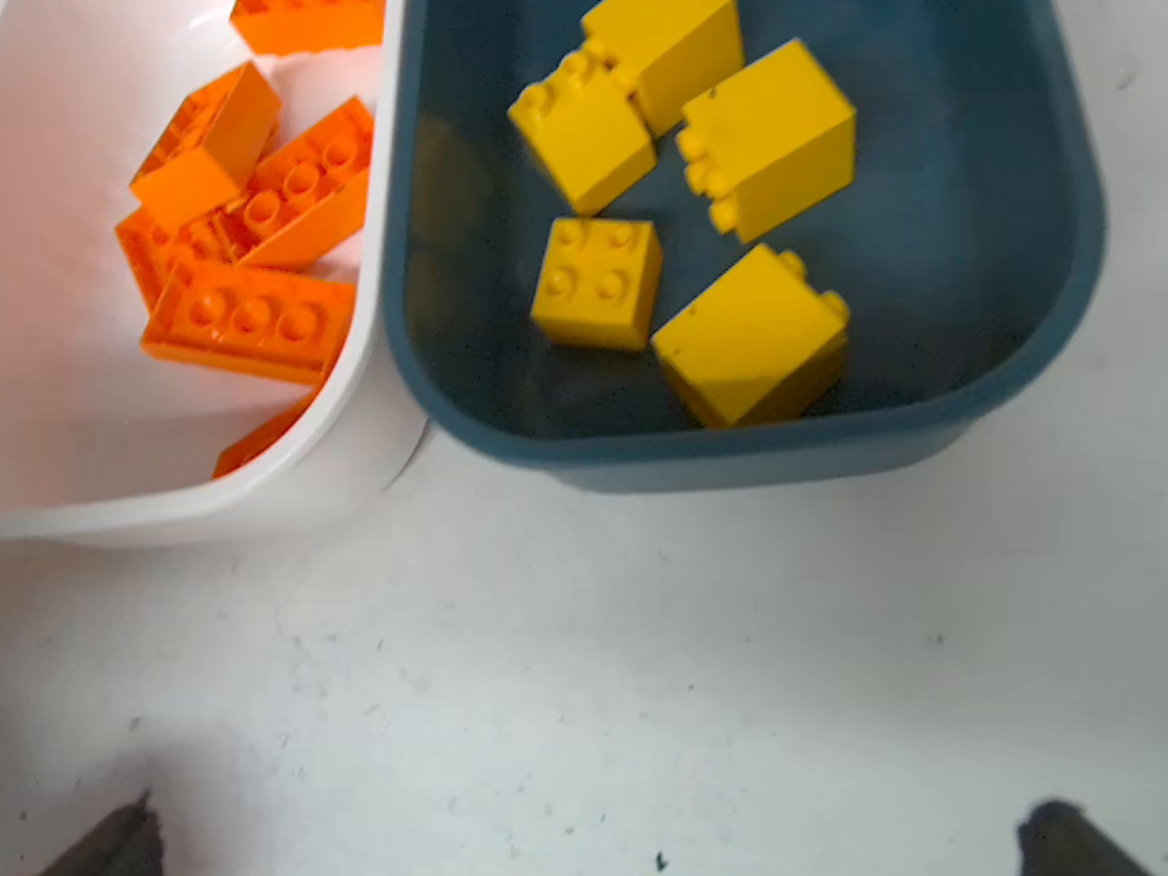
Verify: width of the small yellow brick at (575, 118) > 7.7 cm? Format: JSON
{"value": false}

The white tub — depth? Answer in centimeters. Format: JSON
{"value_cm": 29.3}

